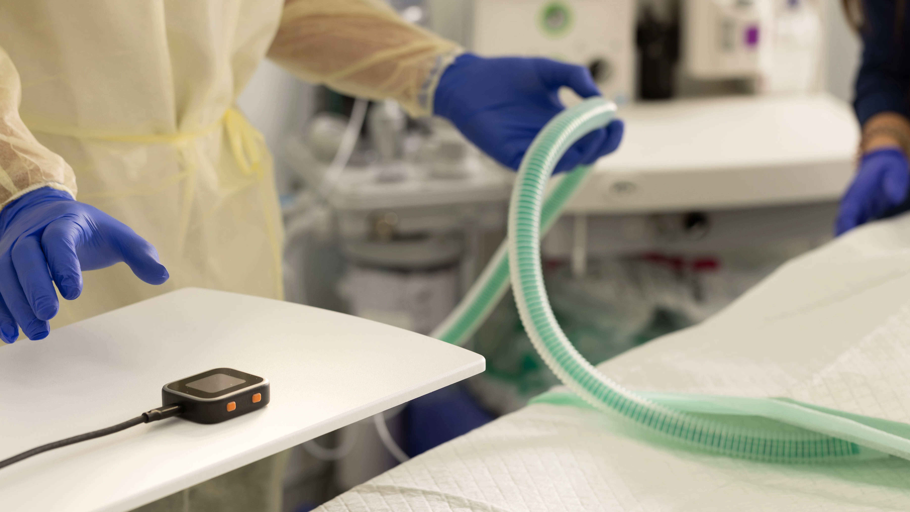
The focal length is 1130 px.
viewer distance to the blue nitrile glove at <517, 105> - 117.9 cm
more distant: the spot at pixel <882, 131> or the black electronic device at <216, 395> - The spot at pixel <882, 131>
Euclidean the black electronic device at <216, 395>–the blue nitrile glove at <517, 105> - 56.0 cm
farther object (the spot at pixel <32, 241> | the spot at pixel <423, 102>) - The spot at pixel <423, 102>
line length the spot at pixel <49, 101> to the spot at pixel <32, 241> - 26.7 cm
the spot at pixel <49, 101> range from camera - 99.9 cm
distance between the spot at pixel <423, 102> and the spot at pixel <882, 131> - 67.2 cm
